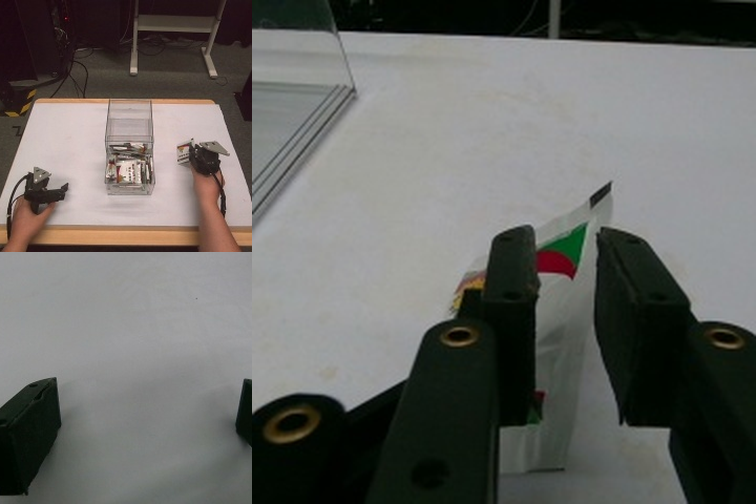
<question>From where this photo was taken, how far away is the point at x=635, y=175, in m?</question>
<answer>0.216</answer>
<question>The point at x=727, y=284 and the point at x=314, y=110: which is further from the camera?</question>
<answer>point at x=314, y=110</answer>
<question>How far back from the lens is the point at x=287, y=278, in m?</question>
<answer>0.184</answer>
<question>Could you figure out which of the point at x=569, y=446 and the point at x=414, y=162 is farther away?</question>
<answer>point at x=414, y=162</answer>
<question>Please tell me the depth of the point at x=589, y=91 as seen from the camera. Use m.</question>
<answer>0.271</answer>
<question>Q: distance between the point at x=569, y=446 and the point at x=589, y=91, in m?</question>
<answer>0.209</answer>
